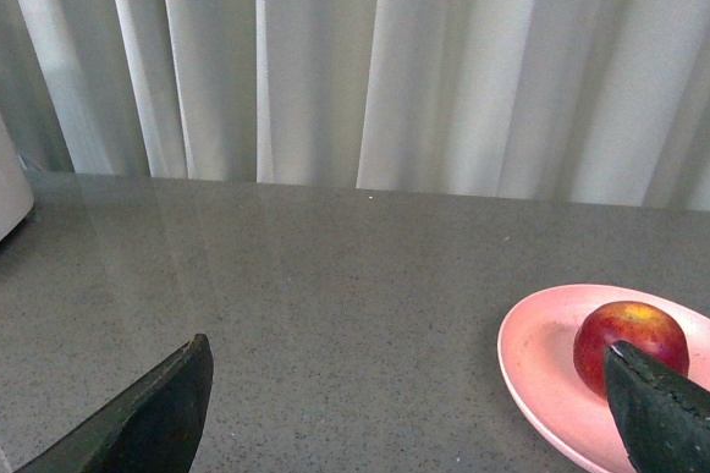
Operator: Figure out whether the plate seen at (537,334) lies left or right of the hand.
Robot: Right.
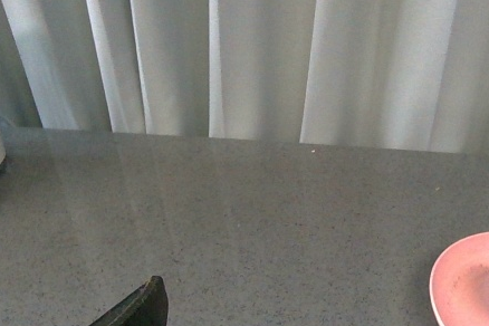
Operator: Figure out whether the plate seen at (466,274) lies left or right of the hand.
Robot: Right.
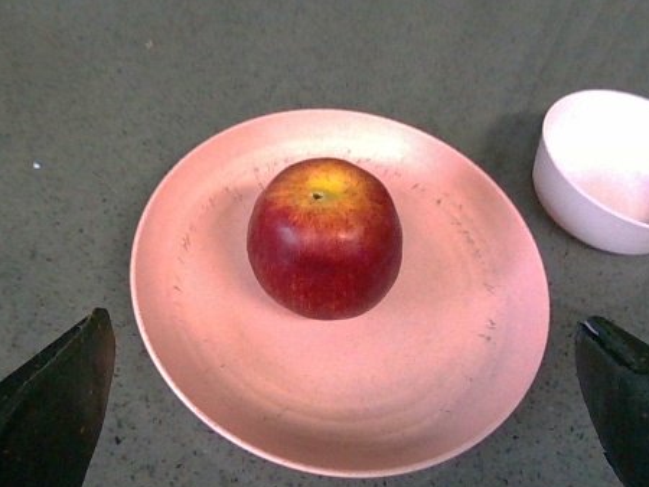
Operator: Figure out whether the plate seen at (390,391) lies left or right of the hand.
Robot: Right.
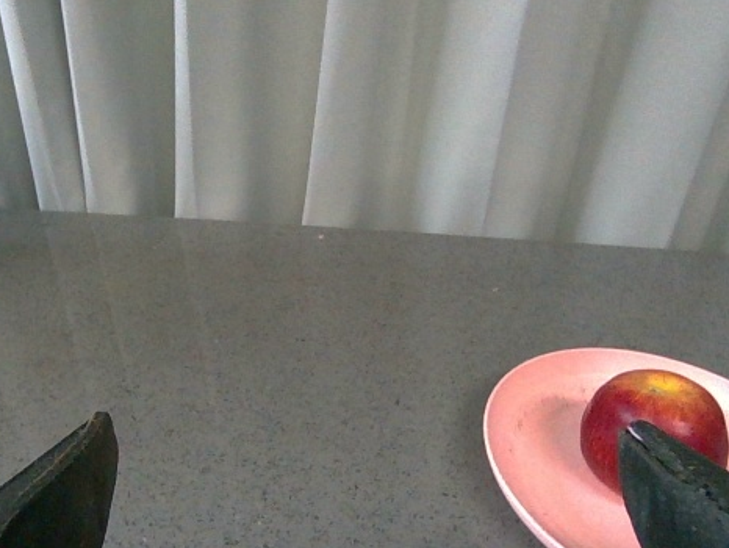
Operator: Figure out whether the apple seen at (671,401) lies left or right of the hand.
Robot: Right.
